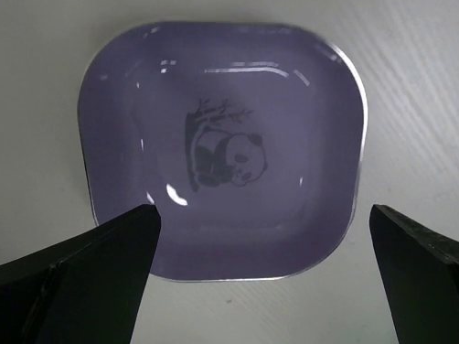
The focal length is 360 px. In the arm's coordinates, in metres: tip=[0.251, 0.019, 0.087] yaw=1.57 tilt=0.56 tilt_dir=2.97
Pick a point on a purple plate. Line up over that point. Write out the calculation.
Purple plate: pixel (226, 124)
Spot straight below the gripper: (254, 159)
Error right in the image ≈ -0.016 m
Error up in the image ≈ 0.022 m
Image right, in the arm's axes = (cos(yaw), sin(yaw)) = (cos(1.57), sin(1.57)) = (0.001, 1.000)
Image up, in the arm's axes = (-sin(yaw), cos(yaw)) = (-1.000, 0.001)
Move = error right × image right + error up × image up = -0.016 × (0.001, 1.000) + 0.022 × (-1.000, 0.001) = (-0.022, -0.016) m
Goal = tip + move = (0.251, 0.019) + (-0.022, -0.016) = (0.229, 0.003) m
Length of the move = √((-0.022)² + (-0.016)²) = 0.027 m
Already lined up (within 0.02 m)? 0.027 ≥ 0.02, so no
